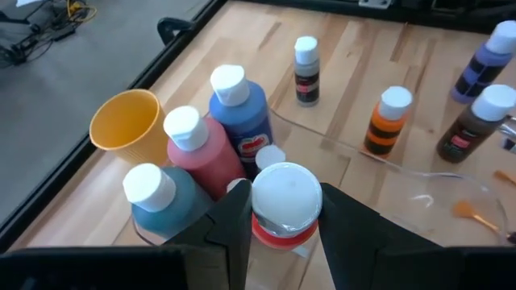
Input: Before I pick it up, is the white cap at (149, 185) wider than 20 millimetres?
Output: Yes
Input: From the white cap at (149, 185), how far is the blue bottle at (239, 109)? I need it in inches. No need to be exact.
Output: 4 inches
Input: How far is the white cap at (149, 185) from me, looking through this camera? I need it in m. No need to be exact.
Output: 0.16 metres
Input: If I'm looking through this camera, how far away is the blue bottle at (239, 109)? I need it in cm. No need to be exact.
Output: 21 centimetres
